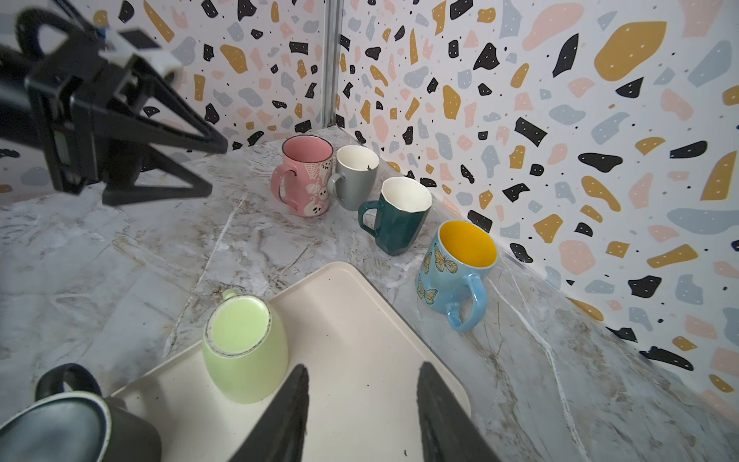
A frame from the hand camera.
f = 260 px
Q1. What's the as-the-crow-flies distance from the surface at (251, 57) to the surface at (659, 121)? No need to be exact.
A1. About 73 cm.

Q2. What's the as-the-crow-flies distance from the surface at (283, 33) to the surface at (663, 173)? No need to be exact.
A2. About 74 cm.

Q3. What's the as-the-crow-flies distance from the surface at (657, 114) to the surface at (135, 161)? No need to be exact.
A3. About 60 cm.

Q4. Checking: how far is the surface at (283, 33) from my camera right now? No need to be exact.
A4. About 61 cm.

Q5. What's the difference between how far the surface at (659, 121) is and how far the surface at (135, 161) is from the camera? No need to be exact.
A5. About 11 cm.

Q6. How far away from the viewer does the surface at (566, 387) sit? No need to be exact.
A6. About 36 cm.

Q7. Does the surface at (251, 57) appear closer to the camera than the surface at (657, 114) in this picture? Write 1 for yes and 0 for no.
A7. 0

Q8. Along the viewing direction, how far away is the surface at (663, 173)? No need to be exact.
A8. About 35 cm.

